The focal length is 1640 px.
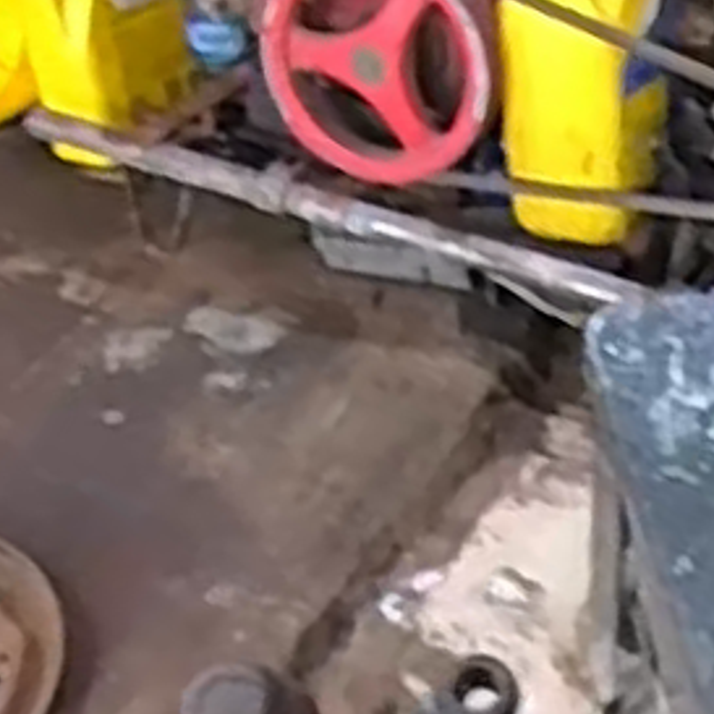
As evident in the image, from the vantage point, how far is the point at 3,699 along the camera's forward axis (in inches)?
39.06

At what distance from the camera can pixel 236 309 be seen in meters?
1.317

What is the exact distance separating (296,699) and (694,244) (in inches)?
26.61

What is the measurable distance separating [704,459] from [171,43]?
0.758 metres

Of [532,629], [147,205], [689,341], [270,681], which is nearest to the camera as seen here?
[270,681]

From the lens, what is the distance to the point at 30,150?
153.3cm

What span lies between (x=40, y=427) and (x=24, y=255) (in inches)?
9.59

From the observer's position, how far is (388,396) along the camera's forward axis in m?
1.199

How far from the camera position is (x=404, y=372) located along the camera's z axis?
121.9 cm

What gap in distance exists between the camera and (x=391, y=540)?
1.107 meters

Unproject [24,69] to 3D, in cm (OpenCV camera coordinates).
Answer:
(-29.1, -25.2, 143.4)

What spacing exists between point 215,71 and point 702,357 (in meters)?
0.604

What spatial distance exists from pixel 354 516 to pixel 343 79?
315mm

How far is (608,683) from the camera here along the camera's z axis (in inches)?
38.83

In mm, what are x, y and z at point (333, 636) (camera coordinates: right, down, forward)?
(-14, 174, 1043)

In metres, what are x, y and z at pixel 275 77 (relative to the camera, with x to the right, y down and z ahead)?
(-0.060, -0.205, 1.194)

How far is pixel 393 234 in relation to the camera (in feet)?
3.993

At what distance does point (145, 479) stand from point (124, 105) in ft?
1.422

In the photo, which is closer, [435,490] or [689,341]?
[689,341]

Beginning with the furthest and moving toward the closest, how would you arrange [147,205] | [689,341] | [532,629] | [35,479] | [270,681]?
[147,205]
[35,479]
[532,629]
[689,341]
[270,681]

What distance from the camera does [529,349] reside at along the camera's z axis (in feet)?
4.058

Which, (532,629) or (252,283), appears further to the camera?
(252,283)

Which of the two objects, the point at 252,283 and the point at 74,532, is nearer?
the point at 74,532
